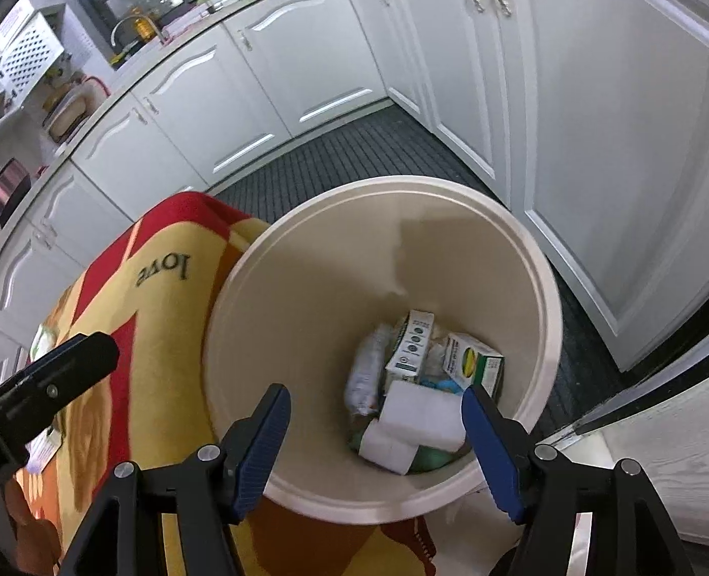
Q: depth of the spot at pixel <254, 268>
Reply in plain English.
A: Close to 27.8 centimetres.
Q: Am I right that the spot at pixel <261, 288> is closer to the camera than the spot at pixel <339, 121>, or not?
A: yes
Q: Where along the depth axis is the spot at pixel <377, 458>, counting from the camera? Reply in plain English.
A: It's roughly 29.0 centimetres from the lens.
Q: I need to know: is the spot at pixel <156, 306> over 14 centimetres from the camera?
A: yes
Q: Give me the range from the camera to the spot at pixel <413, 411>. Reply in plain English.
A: Its depth is about 29.9 centimetres.
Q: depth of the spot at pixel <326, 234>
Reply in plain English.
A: Estimated at 29.9 centimetres.
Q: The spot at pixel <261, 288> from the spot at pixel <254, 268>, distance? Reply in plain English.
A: 2.1 centimetres
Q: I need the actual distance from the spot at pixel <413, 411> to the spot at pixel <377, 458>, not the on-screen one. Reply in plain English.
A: Best guess: 6.4 centimetres.
